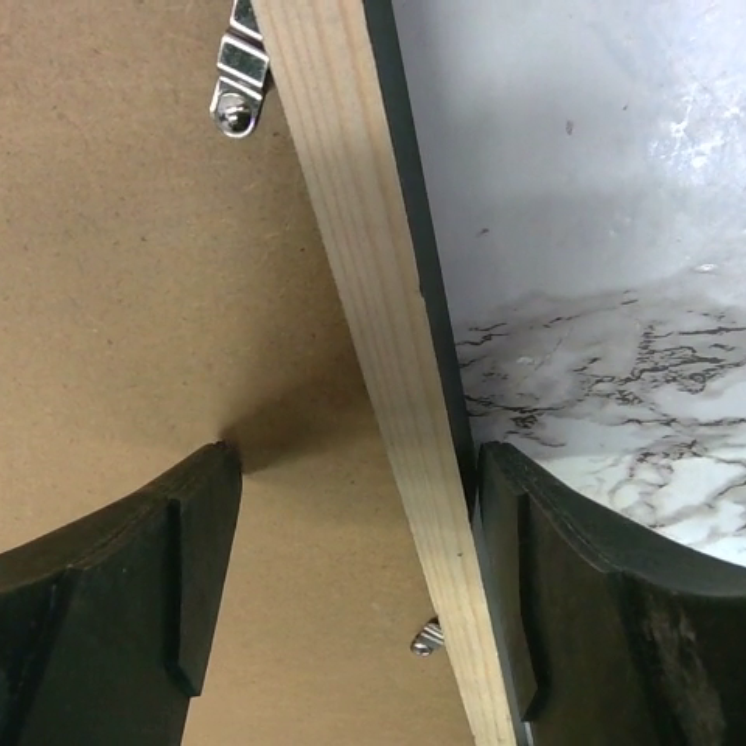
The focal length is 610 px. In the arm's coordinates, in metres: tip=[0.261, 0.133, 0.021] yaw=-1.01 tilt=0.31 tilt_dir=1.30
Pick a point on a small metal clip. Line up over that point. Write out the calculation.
Small metal clip: pixel (243, 61)
Spot straight below the gripper: (360, 452)
Error right in the picture ~ -0.017 m
Error up in the picture ~ 0.086 m
Picture right, in the arm's axes = (cos(yaw), sin(yaw)) = (cos(-1.01), sin(-1.01)) = (0.532, -0.847)
Picture up, in the arm's axes = (-sin(yaw), cos(yaw)) = (0.847, 0.532)
Move = error right * picture right + error up * picture up = -0.017 * (0.532, -0.847) + 0.086 * (0.847, 0.532) = (0.064, 0.060) m
New position = tip + move = (0.261, 0.133) + (0.064, 0.060) = (0.325, 0.193) m
Distance to move = sqrt(0.064**2 + 0.060**2) = 0.088 m
Lined up to begin with (within 0.02 m)? 0.088 >= 0.02, so no
